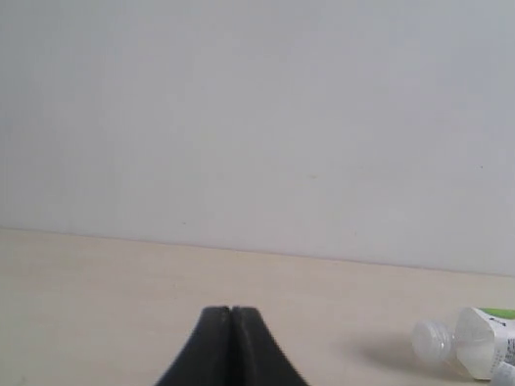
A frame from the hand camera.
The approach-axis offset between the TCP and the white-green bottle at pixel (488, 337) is thirty centimetres.
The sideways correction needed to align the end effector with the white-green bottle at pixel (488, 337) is twenty-five centimetres right.
